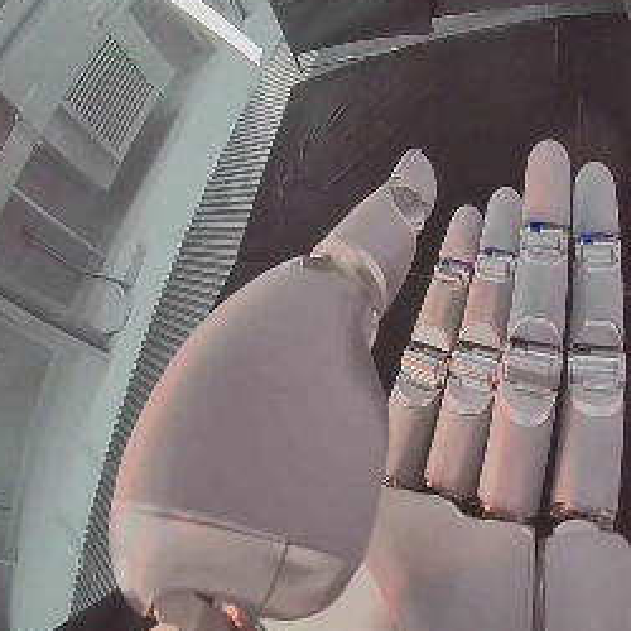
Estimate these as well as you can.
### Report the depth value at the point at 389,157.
Approx. 0.99 m

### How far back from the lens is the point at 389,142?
Approx. 1.01 m

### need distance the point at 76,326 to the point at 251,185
Approx. 1.34 m

